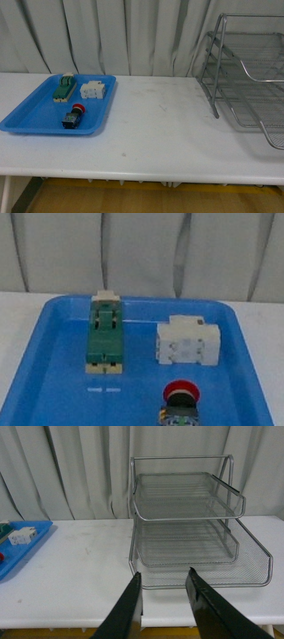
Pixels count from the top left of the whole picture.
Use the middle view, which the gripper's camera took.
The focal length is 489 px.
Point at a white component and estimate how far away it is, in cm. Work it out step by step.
Pixel: (188, 341)
Endpoints: (156, 339), (219, 340)
Size in the image = sqrt((219 - 156)**2 + (340 - 339)**2) = 63 px
True size ~ 7.7 cm
Distance from the camera = focal length * true size / size in the image = 489 * 7.7 / 63 = 59.8 cm
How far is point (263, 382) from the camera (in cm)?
58.4
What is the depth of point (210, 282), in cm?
73.6
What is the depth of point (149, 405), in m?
0.54
